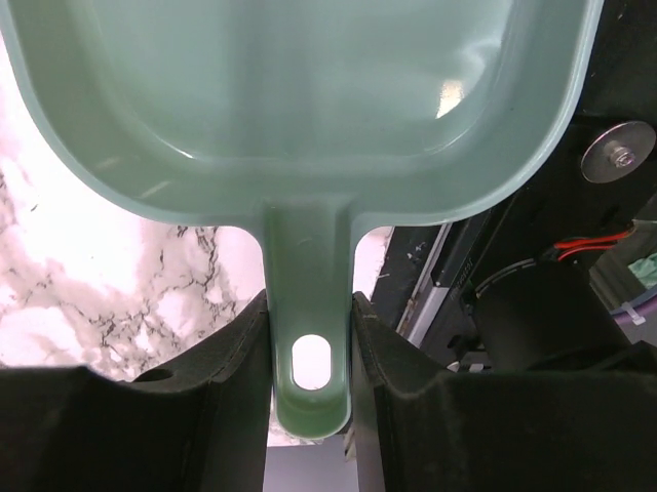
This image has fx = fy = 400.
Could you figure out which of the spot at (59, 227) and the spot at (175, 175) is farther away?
Depth comparison of the spot at (59, 227) and the spot at (175, 175): the farther is the spot at (59, 227).
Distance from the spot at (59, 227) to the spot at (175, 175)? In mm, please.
The direct distance between the spot at (175, 175) and the spot at (59, 227) works out to 99 millimeters.
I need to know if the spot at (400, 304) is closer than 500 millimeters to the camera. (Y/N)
Y
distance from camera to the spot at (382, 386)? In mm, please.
The spot at (382, 386) lies at roughly 66 millimeters from the camera.
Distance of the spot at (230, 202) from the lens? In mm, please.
In this image, the depth of the spot at (230, 202) is roughly 114 millimeters.
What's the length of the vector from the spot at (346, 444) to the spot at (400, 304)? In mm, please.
The distance separating the spot at (346, 444) and the spot at (400, 304) is roughly 229 millimeters.
